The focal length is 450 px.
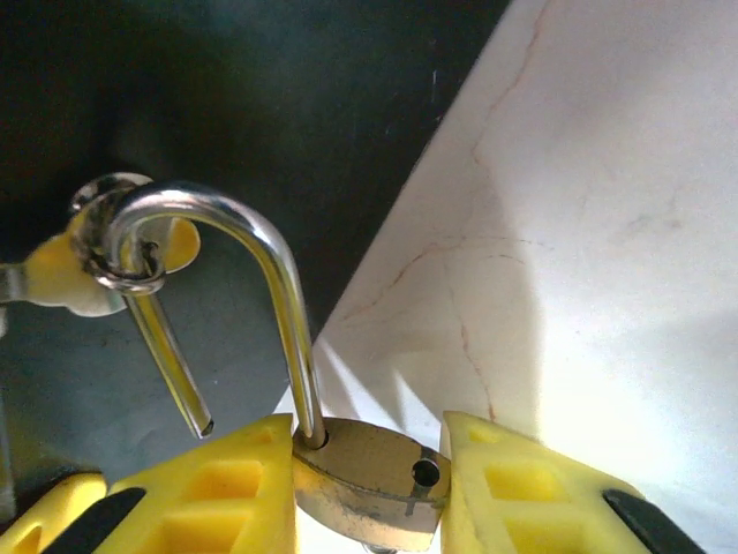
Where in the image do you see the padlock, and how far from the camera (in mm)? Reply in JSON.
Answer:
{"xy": [367, 491], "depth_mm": 74}

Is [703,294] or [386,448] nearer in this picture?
[703,294]

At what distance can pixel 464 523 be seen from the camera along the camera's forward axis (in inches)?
2.40

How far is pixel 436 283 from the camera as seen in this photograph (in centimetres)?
9.4

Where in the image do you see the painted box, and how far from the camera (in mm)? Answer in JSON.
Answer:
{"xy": [288, 104], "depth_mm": 78}

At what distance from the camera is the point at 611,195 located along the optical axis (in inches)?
2.67

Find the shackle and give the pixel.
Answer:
[271,289]

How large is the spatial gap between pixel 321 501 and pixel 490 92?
7.7 cm

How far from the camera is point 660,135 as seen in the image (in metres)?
0.062

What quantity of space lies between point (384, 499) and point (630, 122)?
6.9cm

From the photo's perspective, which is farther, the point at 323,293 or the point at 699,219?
the point at 323,293

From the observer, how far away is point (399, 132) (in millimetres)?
87

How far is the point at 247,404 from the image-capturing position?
124 millimetres

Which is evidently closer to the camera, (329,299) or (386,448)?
(386,448)

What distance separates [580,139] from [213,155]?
2.41 inches

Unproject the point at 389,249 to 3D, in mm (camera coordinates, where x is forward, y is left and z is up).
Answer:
(102, -5, 6)

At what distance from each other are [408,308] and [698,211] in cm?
5.6

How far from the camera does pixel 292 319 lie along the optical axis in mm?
74

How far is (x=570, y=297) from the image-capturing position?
0.246ft

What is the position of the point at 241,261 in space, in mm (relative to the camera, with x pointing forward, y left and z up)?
(100, 28, 3)

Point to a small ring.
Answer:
(115,281)
